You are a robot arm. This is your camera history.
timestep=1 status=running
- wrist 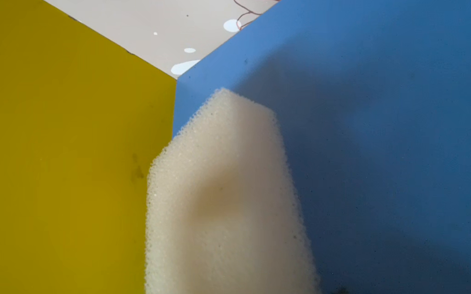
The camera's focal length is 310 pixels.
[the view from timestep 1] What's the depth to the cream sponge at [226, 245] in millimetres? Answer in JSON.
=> {"estimate_mm": 107}
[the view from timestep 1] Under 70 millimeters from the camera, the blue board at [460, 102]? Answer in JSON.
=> {"estimate": false}
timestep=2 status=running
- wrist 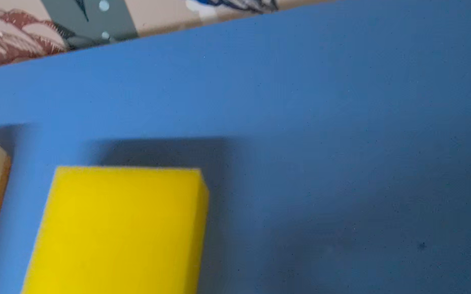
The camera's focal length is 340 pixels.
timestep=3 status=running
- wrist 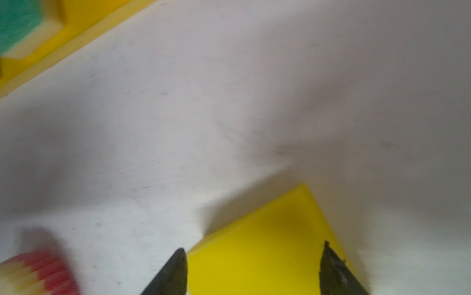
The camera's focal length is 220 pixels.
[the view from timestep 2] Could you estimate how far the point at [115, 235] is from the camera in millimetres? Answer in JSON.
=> {"estimate_mm": 129}
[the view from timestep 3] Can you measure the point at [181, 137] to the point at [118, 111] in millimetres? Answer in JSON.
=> {"estimate_mm": 65}
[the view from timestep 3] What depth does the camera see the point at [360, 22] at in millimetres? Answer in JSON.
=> {"estimate_mm": 109}
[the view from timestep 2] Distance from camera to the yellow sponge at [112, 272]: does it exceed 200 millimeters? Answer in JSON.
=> {"estimate": false}
